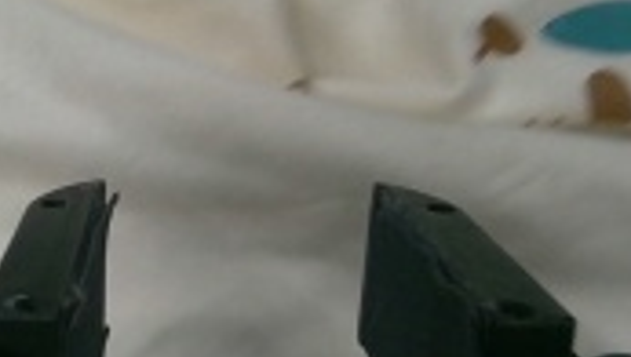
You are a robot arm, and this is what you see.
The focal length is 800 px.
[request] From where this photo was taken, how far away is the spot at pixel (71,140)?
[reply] 4.7 inches
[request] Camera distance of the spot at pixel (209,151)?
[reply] 4.4 inches
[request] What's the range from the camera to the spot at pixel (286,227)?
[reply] 4.6 inches
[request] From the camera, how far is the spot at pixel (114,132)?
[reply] 4.6 inches
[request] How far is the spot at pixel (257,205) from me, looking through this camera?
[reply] 4.6 inches
